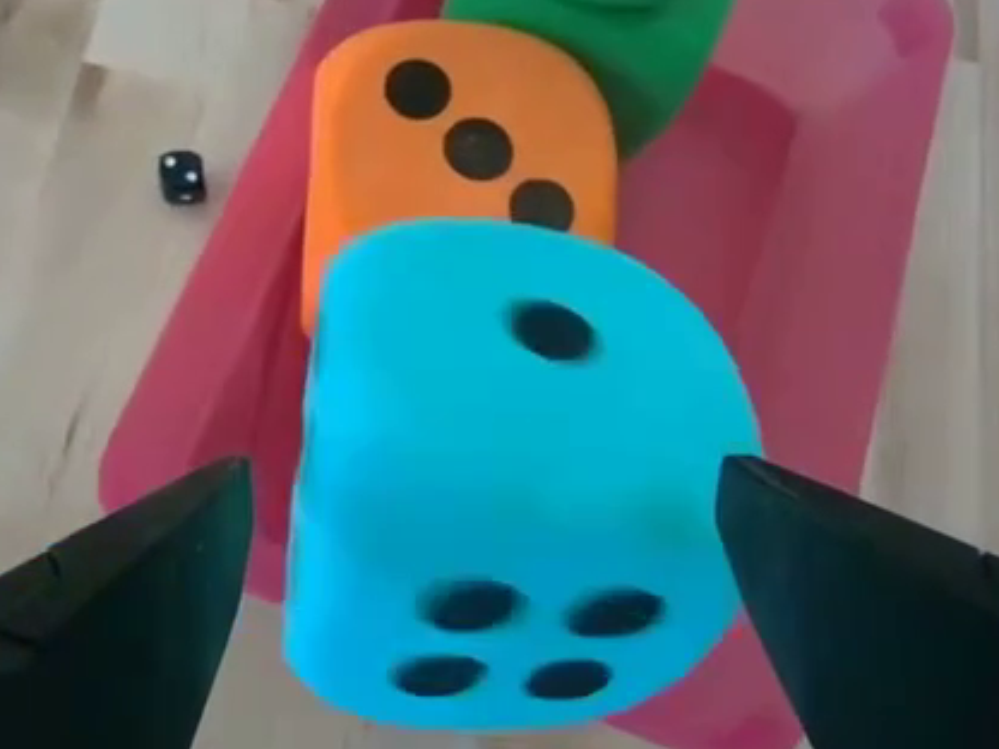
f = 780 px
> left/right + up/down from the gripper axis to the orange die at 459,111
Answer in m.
0.001 to the left, then 0.045 up
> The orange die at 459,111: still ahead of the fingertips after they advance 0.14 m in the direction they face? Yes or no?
no
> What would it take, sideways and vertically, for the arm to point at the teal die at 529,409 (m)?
0.007 to the right, then 0.002 up
